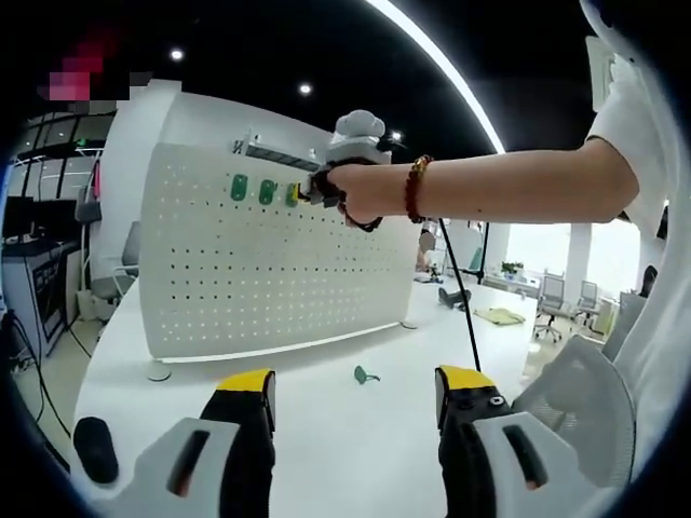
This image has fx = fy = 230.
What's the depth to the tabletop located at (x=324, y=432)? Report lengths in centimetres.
24.6 centimetres
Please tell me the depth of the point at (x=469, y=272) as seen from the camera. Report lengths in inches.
80.8 inches
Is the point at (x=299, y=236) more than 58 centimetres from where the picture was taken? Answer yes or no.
no
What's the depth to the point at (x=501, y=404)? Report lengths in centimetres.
6.5 centimetres
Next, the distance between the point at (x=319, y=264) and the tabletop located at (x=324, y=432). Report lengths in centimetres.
32.0 centimetres
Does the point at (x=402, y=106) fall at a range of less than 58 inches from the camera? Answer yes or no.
no
